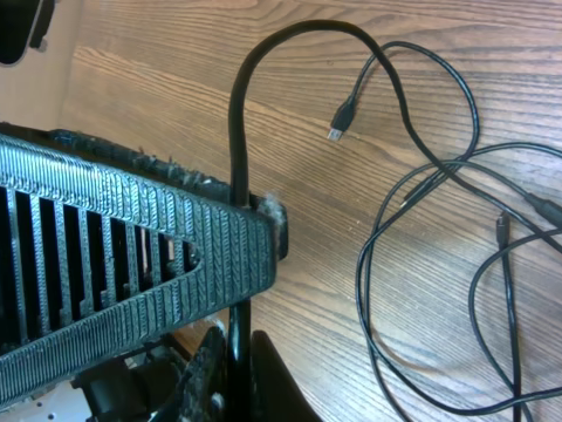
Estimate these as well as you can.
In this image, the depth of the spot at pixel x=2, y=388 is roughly 3in.
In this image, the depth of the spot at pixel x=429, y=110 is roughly 14in.
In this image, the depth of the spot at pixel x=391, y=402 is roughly 15in.
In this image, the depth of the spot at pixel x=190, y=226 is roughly 3in.
